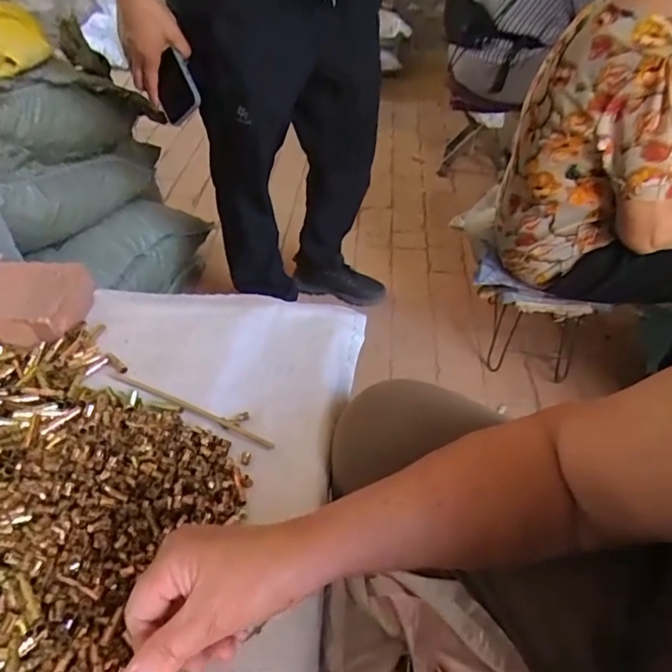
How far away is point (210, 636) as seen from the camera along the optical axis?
29.6cm

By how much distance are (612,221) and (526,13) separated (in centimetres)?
98.9

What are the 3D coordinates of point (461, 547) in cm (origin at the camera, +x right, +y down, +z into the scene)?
(8.5, 14.4, 35.5)

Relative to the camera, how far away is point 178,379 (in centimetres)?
57.6

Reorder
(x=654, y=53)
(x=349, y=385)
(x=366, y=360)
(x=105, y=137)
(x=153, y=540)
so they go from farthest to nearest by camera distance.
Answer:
(x=366, y=360), (x=105, y=137), (x=654, y=53), (x=349, y=385), (x=153, y=540)

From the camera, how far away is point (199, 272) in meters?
1.459

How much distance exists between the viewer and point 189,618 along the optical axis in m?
0.291

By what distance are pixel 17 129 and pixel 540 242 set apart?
932mm

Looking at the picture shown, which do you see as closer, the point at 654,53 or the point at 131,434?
the point at 131,434

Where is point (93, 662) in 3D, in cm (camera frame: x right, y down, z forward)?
(-17.8, 24.1, 38.6)

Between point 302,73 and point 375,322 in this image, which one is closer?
point 302,73

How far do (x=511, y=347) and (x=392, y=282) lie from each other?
15.32 inches

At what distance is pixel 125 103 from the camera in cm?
104.4

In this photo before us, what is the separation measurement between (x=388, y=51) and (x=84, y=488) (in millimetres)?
2329

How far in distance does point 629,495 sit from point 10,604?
17.27 inches

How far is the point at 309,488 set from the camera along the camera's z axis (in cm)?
49.1

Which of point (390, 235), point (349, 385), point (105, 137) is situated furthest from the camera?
point (390, 235)

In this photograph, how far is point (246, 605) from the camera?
30.3 centimetres

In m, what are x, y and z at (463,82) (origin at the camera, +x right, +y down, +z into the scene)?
(0.399, -0.790, 1.635)

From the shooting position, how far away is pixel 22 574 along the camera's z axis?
39.4 cm

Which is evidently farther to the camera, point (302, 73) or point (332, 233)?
point (332, 233)

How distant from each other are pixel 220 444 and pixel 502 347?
91.7 cm

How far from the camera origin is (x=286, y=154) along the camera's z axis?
4.350 ft
